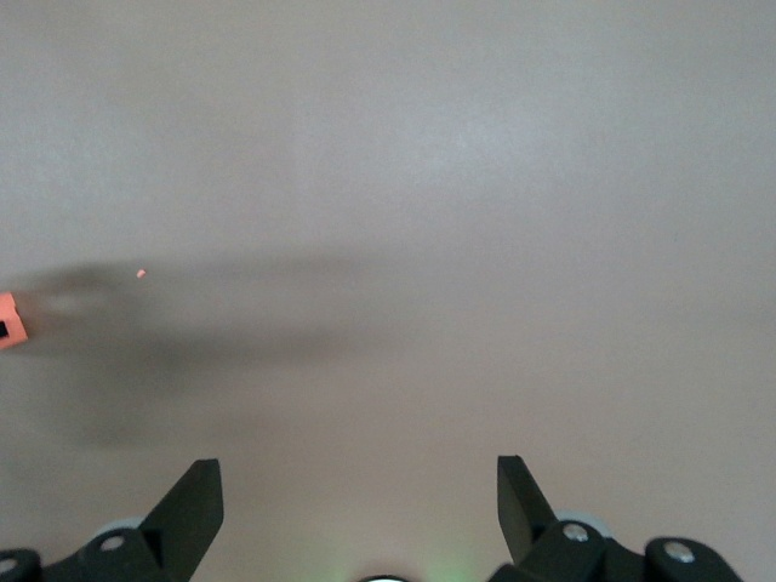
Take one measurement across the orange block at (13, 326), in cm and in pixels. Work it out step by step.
Physical span ≈ 5.7 cm
Edges: (13, 300), (13, 344)
Span in pixels = 344 - 300 = 44 px
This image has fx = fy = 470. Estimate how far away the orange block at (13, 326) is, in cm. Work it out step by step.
Depth = focal length · physical span / span in pixels = 470 · 5.7 / 44 = 60.9 cm
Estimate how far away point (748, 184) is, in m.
0.568
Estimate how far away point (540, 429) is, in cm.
63.9
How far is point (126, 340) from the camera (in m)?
0.612
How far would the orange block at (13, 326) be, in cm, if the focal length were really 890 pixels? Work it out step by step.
Depth = focal length · physical span / span in pixels = 890 · 5.7 / 44 = 115.3 cm
